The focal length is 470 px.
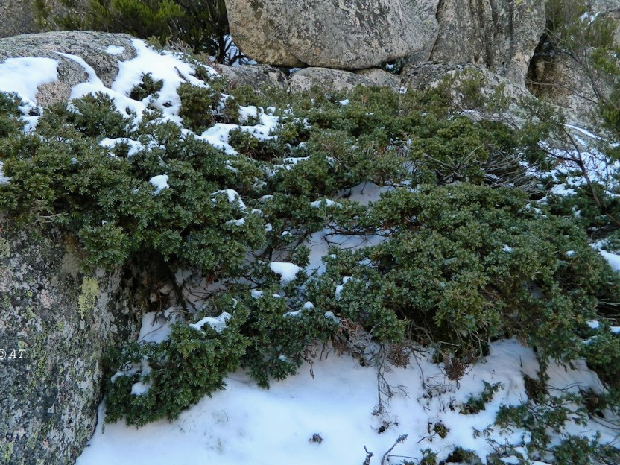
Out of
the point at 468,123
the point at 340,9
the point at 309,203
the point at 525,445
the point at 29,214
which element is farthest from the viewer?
the point at 340,9

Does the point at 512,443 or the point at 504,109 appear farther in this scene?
the point at 504,109

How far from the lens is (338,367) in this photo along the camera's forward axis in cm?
357

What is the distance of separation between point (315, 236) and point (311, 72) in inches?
144

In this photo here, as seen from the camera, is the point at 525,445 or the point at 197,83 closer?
the point at 525,445

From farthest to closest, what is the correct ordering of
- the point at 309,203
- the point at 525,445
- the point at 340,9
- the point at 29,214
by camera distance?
1. the point at 340,9
2. the point at 309,203
3. the point at 525,445
4. the point at 29,214

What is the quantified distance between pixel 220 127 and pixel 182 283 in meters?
1.64

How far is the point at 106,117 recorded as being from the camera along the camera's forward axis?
146 inches

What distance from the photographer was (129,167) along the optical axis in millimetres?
3201

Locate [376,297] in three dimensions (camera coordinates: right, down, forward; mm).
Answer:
(462, 456, 3289)

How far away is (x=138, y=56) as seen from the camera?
5.04 meters

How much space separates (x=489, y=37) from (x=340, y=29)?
4257 mm

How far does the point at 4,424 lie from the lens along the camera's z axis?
2.39 m

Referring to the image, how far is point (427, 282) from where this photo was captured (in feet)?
10.8

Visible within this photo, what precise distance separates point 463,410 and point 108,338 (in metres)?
2.58

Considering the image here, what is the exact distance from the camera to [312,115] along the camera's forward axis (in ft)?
16.3

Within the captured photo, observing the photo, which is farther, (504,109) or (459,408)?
(504,109)

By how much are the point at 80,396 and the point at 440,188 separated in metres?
3.17

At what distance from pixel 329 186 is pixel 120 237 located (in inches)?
78.4

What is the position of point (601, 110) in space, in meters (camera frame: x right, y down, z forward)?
(2.46, -1.03, 4.09)

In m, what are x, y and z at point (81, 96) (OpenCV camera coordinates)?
(-2.03, -1.21, 4.03)

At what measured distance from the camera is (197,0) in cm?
772

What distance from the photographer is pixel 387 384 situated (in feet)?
11.2
